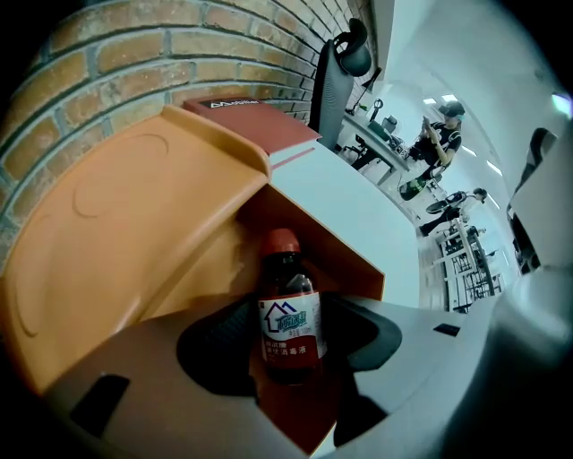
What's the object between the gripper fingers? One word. Bottle
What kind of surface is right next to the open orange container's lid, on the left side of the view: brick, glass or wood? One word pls Brick
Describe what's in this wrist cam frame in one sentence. A gripper has a small dark bottle with a red cap between its fingers over an open orange container on a white table, with a brick wall on one side and people in the room behind.
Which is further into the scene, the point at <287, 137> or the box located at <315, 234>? The point at <287, 137>.
